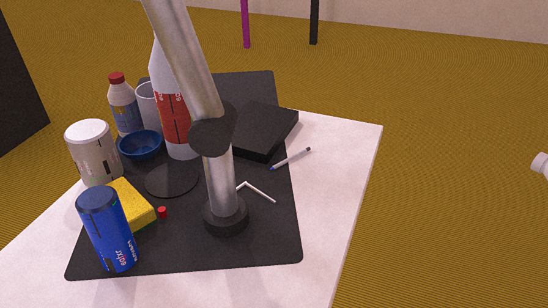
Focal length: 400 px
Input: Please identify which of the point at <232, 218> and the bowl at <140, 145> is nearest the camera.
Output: point at <232, 218>
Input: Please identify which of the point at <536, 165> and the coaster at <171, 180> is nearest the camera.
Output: point at <536, 165>
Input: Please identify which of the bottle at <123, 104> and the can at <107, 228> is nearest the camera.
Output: can
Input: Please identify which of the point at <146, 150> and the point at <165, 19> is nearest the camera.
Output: point at <165, 19>
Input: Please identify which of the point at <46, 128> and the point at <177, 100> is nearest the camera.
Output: point at <177, 100>
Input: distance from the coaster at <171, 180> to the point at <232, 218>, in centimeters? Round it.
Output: 18
